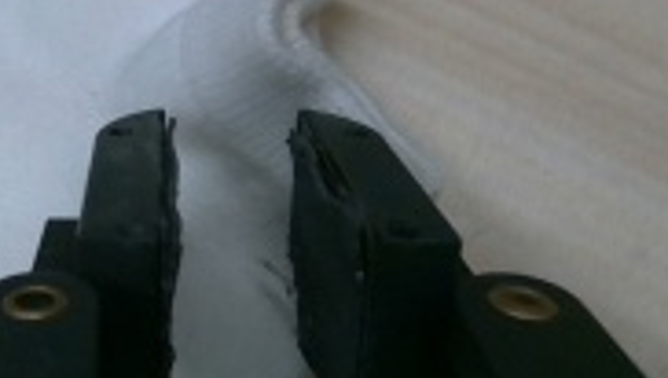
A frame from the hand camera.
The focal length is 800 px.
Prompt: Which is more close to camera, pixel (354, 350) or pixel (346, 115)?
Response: pixel (354, 350)

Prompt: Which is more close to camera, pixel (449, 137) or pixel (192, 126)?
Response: pixel (192, 126)

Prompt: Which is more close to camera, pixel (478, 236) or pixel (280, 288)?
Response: pixel (280, 288)

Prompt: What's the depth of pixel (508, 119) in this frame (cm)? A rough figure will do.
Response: 13 cm

